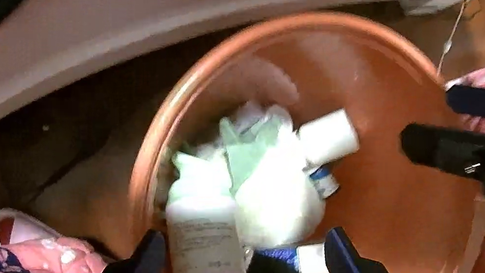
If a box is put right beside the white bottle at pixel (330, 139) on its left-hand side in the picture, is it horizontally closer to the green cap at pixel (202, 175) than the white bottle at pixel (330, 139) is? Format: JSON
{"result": "yes"}
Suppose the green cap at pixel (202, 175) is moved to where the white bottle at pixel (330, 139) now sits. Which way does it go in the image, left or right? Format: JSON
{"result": "right"}
